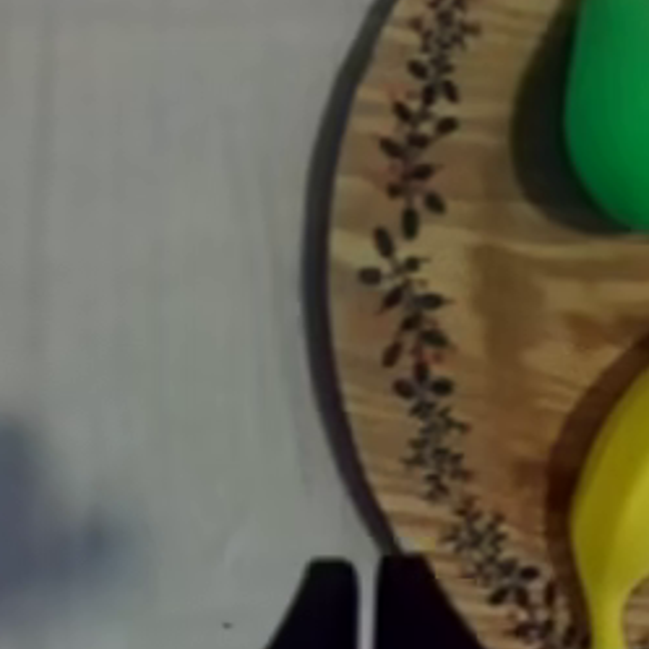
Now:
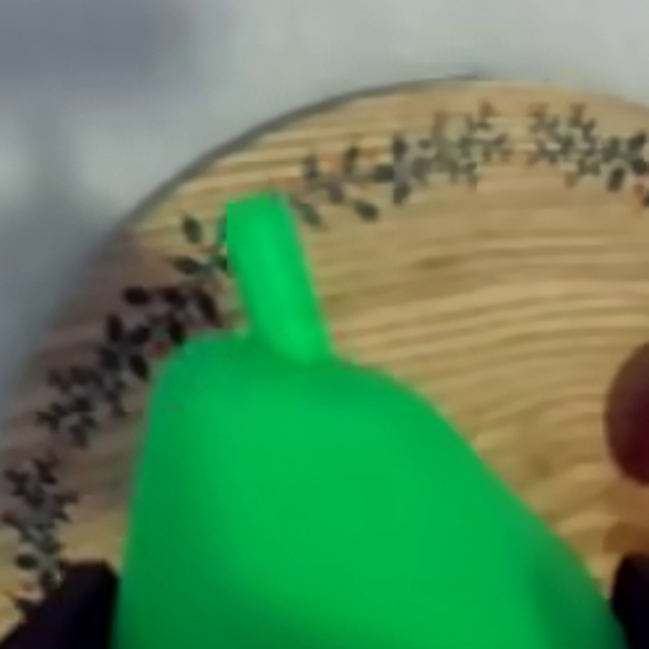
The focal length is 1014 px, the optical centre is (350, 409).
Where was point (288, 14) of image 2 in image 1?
out of view
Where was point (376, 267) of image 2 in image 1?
out of view
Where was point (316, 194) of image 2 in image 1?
out of view
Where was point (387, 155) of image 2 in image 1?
out of view
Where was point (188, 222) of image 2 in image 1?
out of view
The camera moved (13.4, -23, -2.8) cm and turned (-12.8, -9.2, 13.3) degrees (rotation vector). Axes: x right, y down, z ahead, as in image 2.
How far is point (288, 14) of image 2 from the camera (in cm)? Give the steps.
In image 1: out of view, so can't triangulate
Depth ≈ 28.3 cm
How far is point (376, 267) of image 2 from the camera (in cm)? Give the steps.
In image 1: out of view, so can't triangulate
Depth ≈ 29.5 cm
